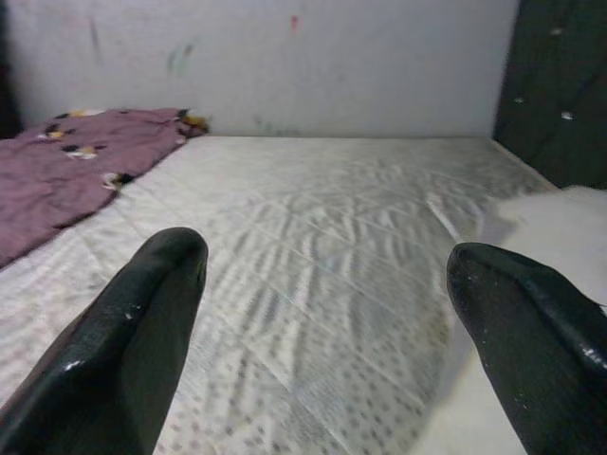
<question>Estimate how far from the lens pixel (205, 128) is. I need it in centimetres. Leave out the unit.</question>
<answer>147.3</answer>
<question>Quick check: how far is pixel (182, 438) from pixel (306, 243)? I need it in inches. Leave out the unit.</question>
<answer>16.2</answer>
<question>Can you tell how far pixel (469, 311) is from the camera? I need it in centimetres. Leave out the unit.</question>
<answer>9.3</answer>
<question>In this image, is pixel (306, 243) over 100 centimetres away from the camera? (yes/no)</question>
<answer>no</answer>
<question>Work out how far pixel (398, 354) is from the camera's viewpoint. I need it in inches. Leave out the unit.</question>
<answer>19.0</answer>
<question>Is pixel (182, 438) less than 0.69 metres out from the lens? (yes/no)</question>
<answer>yes</answer>
